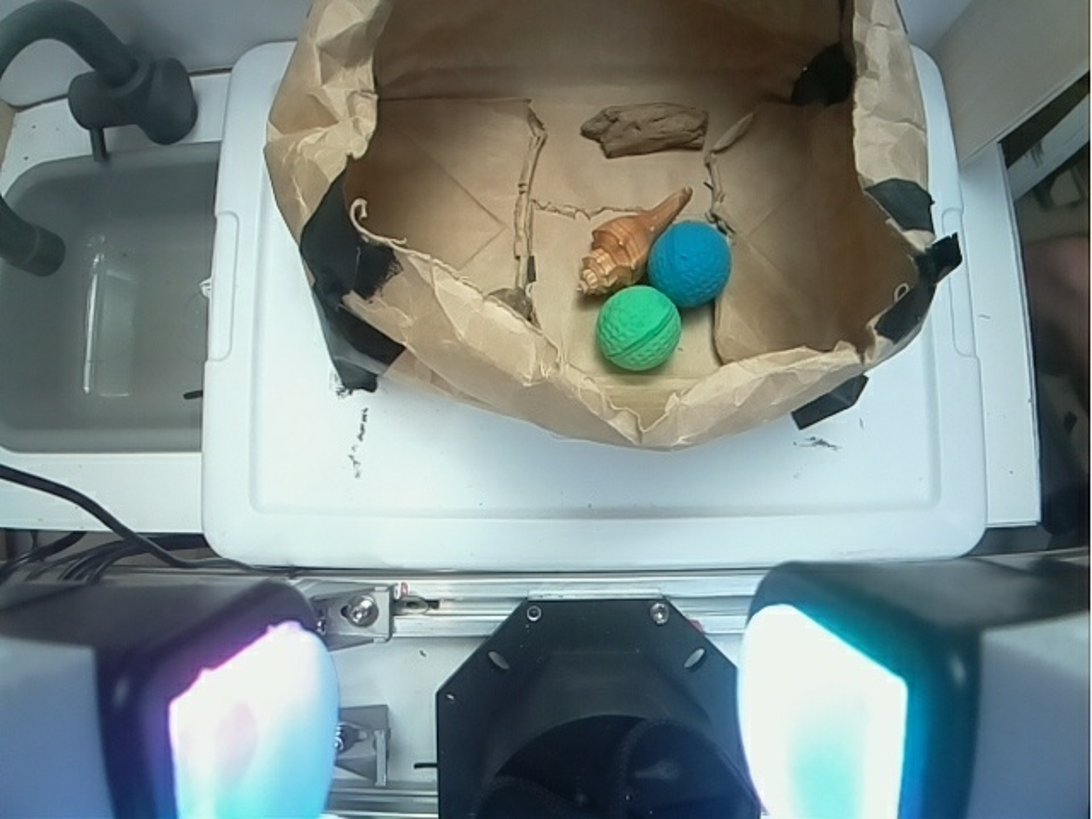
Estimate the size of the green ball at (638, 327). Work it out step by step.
Physical size: about 3.9 cm
Edge pixels: (638, 287), (638, 371)
Size in the image = 371 - 287 = 84 px
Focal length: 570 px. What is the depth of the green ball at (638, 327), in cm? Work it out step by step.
Distance = focal length * physical size / size in the image = 570 * 3.9 / 84 = 26.5 cm
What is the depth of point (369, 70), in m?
0.20
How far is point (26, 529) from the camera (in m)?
0.30
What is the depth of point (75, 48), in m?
0.26
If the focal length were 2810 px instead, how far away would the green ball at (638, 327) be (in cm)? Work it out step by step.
Distance = focal length * physical size / size in the image = 2810 * 3.9 / 84 = 130.5 cm
